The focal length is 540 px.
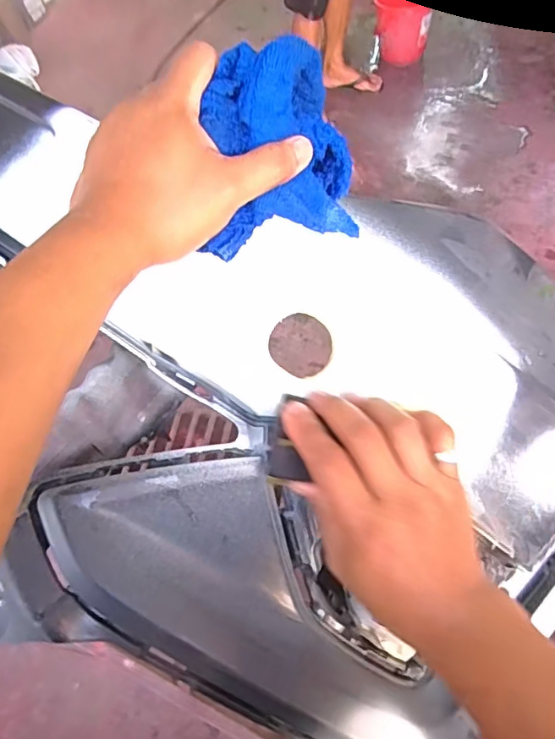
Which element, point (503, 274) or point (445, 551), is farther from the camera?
point (503, 274)

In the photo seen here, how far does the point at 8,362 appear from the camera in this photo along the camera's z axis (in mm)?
230

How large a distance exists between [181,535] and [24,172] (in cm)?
28.2

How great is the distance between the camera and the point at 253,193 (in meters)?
0.32

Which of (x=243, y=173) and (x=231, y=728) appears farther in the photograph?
(x=231, y=728)

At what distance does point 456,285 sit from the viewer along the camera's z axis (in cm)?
40.8

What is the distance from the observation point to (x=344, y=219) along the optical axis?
349 mm

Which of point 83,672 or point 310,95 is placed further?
point 83,672

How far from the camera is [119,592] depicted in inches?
13.16

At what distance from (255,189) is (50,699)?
4.463ft

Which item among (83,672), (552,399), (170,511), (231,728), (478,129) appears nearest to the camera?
(170,511)

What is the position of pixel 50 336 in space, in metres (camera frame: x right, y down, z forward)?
(-0.106, -0.015, 0.252)

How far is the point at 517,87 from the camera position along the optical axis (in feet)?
7.64

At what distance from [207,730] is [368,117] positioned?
2212 millimetres

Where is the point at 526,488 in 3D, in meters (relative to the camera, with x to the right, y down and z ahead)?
(0.196, 0.093, 0.423)

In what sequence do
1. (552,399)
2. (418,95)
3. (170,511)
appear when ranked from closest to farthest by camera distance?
(170,511)
(552,399)
(418,95)

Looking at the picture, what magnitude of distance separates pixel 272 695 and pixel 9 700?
122.9cm

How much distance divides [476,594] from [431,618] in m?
0.03

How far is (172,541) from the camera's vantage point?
35.2 cm

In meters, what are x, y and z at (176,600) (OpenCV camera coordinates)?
(-0.066, 0.150, 0.349)

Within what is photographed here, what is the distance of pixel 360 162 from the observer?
205.9 centimetres

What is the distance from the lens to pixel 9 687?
1261 mm

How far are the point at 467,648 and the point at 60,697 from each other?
1.27 metres
